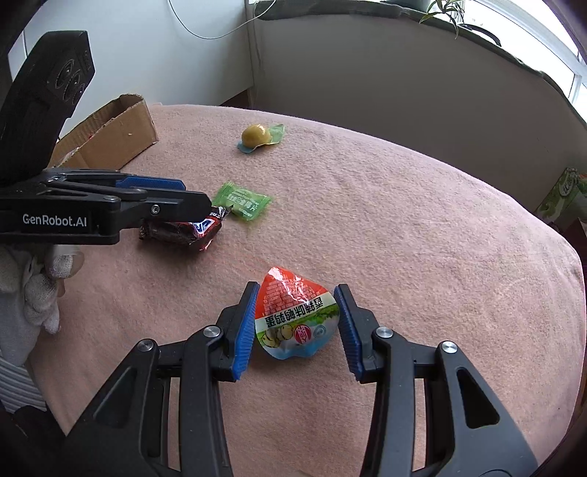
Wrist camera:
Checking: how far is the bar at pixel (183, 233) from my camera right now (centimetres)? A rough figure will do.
14 centimetres
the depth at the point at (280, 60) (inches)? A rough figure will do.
22 inches
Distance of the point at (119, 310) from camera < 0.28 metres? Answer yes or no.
yes
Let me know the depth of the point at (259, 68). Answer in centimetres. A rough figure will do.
61 centimetres
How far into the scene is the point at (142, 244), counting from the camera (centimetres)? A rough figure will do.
15 centimetres
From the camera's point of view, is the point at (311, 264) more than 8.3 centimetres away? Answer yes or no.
yes
